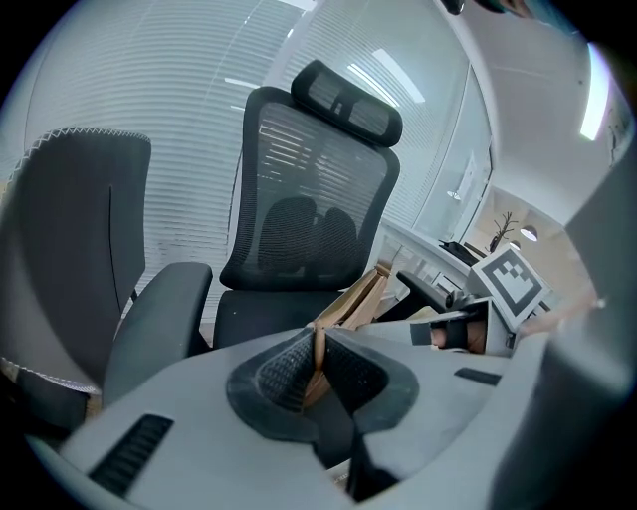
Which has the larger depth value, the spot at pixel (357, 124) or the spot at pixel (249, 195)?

spot at pixel (357, 124)

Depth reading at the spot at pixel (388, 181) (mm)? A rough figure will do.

482

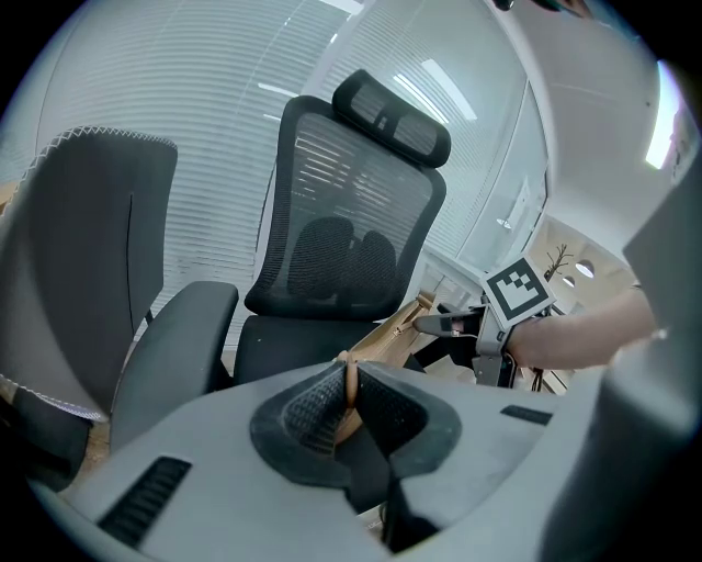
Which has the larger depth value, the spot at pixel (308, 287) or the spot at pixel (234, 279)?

spot at pixel (234, 279)

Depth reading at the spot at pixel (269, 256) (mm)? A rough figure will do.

331

